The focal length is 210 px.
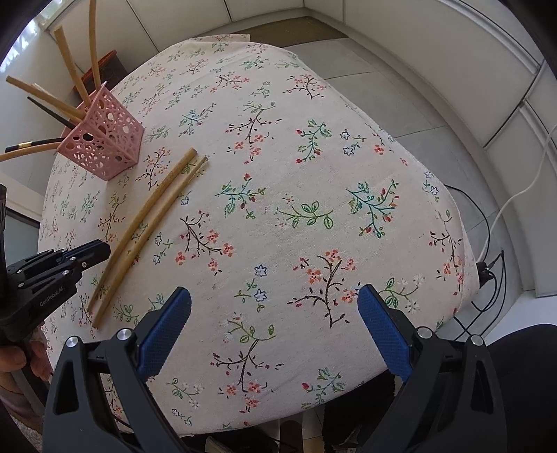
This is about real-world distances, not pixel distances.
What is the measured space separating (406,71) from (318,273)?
0.764 metres

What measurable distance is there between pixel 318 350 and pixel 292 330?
0.079ft

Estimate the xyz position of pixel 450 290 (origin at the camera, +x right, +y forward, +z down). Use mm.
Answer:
(144, 126, 49)

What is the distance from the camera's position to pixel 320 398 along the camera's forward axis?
124 millimetres

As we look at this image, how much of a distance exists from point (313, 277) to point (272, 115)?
16.2 centimetres

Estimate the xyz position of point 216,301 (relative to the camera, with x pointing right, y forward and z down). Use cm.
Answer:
(-4.6, 15.8, 5.6)

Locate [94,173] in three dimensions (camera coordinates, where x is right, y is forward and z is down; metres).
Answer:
(-0.237, 0.200, -0.075)

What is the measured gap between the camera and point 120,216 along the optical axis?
7.87 inches

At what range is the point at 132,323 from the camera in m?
0.164

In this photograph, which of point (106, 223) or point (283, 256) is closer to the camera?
point (283, 256)

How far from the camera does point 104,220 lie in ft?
0.673

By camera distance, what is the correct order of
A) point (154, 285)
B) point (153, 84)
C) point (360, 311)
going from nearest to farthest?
point (360, 311), point (154, 285), point (153, 84)

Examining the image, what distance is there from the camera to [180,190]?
0.191 metres

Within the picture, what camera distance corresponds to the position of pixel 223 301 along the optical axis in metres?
0.157

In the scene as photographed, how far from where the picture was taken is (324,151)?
0.177 m

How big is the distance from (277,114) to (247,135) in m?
0.038

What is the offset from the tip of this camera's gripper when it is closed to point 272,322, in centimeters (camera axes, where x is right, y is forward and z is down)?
(-0.2, 1.8, 3.1)

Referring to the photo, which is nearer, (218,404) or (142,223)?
(218,404)

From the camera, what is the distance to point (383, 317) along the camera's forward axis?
8.2 cm

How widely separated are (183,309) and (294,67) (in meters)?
0.291

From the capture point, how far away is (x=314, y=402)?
124 millimetres

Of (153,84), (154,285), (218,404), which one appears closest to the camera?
(218,404)

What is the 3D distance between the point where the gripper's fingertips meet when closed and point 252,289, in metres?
0.033

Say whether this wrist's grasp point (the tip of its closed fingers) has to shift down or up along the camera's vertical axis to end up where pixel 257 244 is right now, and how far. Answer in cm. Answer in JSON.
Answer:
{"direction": "up", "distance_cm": 2.5}

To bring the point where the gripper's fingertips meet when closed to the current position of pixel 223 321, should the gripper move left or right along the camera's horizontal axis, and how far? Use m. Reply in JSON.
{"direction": "left", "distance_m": 0.041}

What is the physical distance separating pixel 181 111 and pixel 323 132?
0.611 feet

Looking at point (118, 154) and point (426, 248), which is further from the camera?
point (118, 154)
